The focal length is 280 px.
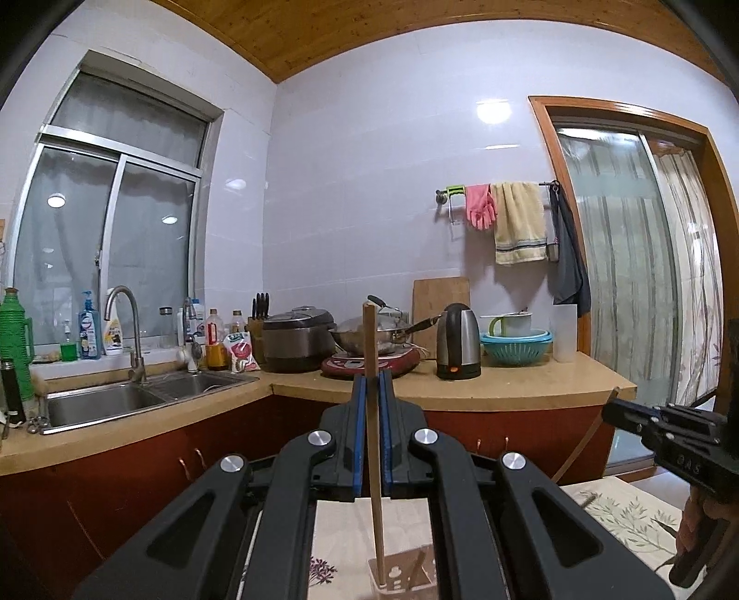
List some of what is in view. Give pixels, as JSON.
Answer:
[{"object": "light wooden chopstick", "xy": [372, 416]}]

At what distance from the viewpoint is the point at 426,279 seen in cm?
126.5

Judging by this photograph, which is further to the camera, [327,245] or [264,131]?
[264,131]

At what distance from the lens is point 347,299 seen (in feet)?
4.71

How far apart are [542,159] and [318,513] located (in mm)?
1573

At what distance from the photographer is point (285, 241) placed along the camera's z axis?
1.60m

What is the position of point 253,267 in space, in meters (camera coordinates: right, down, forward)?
(-0.713, -0.256, 1.602)

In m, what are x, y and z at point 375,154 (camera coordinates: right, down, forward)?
(0.023, -0.835, 1.360)

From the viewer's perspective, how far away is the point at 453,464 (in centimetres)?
6.4

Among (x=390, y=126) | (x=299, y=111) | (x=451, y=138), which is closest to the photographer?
(x=451, y=138)

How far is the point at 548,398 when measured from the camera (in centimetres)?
57.5

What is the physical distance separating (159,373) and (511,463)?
133.8 centimetres

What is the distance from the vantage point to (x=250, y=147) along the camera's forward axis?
152.8cm

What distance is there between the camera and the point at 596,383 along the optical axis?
576mm

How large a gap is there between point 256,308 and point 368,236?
0.65 metres

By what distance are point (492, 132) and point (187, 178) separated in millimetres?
1671

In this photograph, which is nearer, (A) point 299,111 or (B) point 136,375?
(B) point 136,375

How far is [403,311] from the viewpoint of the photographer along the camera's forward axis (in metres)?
1.32
